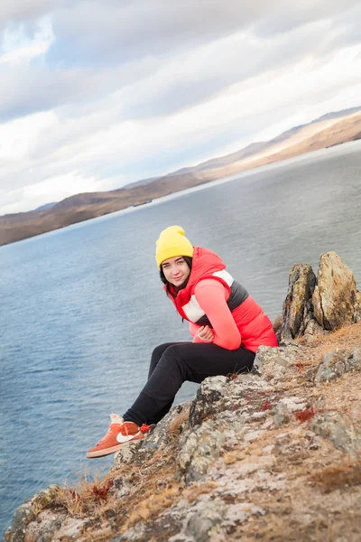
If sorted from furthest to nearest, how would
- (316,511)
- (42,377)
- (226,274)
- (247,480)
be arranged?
(42,377) → (226,274) → (247,480) → (316,511)

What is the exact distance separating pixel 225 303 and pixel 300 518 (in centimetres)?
328

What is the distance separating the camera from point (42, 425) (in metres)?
27.6

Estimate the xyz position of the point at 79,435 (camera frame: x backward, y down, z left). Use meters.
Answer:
(-24.77, 9.49, 5.80)

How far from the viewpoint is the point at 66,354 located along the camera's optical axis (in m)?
39.5

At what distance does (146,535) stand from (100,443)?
7.57 ft

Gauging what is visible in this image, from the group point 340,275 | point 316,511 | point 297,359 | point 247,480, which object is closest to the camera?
point 316,511

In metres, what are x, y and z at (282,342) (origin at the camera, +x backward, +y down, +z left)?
(-8.80, 1.47, -2.08)

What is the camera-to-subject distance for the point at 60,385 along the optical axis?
108ft

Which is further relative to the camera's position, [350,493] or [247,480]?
[247,480]

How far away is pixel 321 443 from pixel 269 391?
2.18m

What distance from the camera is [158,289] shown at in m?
52.9

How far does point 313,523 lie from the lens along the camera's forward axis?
11.4 ft

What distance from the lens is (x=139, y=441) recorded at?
725cm

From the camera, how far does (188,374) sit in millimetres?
7012

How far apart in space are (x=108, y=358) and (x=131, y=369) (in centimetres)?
433

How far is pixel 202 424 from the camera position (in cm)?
575

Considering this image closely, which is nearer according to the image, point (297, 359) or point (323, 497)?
point (323, 497)

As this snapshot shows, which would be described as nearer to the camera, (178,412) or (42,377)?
(178,412)

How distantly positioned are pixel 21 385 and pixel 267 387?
32273 mm

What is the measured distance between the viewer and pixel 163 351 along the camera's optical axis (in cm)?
727

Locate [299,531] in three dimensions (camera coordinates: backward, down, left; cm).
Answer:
(-343, 207, -95)

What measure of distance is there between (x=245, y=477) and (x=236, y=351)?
293 cm
